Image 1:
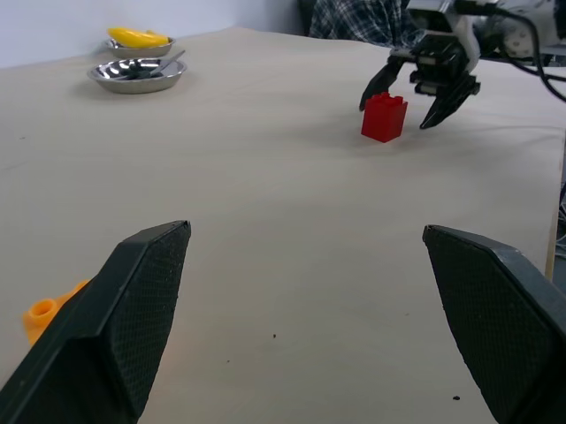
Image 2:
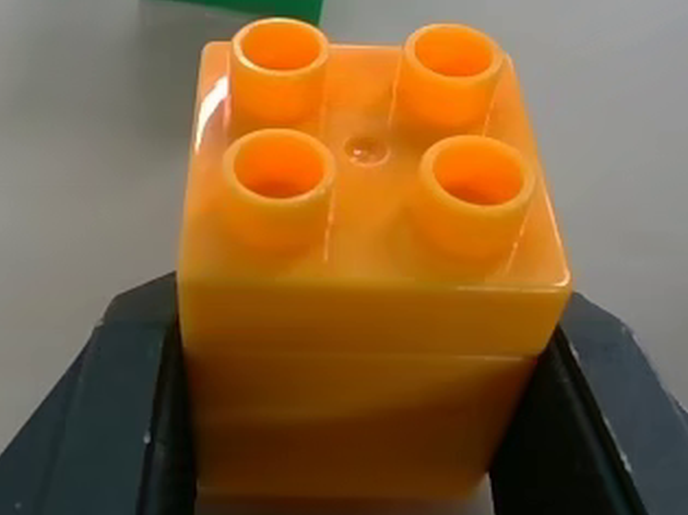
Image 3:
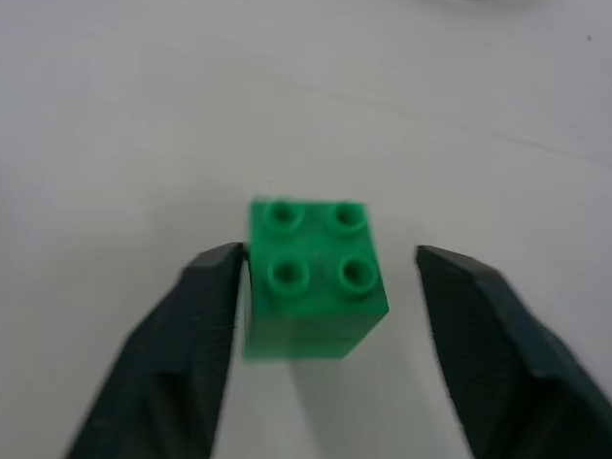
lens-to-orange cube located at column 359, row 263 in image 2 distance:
7.2 centimeters.
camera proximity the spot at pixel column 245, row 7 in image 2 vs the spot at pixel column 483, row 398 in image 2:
The spot at pixel column 483, row 398 in image 2.
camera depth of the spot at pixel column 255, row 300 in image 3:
8.6 centimeters.
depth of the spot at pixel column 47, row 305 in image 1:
16.4 centimeters.
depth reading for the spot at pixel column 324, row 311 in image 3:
8.6 centimeters.
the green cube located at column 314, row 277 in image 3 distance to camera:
8.9 centimeters.
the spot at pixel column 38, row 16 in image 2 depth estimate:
13.8 centimeters.
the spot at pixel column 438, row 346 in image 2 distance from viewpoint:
7.6 centimeters.
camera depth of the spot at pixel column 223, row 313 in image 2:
7.2 centimeters.
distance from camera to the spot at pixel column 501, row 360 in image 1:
6.7 centimeters.
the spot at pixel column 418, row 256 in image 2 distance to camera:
7.3 centimeters.
